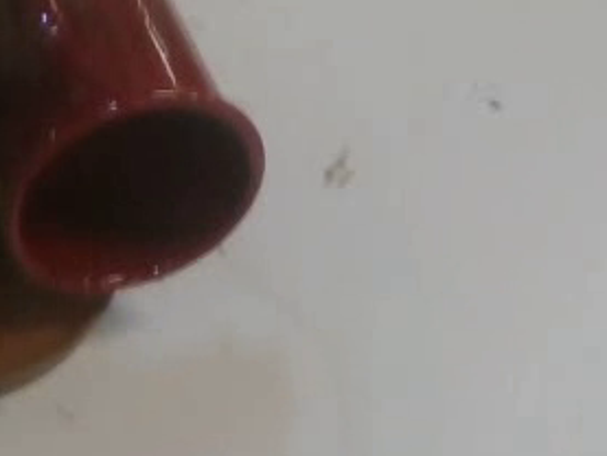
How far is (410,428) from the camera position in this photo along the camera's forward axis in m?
0.559

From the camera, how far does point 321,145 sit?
2.103 feet

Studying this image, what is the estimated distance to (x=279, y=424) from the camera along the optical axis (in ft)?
1.772

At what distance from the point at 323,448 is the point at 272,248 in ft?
0.328

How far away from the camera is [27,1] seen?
0.431 m

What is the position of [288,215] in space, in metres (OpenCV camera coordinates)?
(-0.007, -0.006, 0.608)

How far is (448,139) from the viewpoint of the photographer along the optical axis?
669mm

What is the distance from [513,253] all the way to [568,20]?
17.3 centimetres

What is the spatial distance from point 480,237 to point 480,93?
3.74 inches

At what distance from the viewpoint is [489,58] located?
71.4 cm

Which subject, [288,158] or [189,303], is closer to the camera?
[189,303]

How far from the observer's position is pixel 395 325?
58.9 centimetres

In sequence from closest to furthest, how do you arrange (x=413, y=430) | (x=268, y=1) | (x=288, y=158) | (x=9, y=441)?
(x=9, y=441) < (x=413, y=430) < (x=288, y=158) < (x=268, y=1)

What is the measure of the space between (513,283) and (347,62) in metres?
0.143

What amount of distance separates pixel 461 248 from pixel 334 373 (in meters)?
0.102

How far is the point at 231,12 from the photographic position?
678 mm

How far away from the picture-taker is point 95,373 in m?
0.528

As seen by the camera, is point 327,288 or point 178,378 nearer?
point 178,378

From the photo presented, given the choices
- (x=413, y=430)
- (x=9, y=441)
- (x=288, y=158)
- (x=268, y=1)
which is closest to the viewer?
(x=9, y=441)

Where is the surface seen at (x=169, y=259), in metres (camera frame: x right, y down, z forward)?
(-0.051, 0.012, 0.511)

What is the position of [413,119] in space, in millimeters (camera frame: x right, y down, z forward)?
(53, -53, 670)

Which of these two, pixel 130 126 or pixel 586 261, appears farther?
pixel 586 261

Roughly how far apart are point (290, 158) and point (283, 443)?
0.153 meters
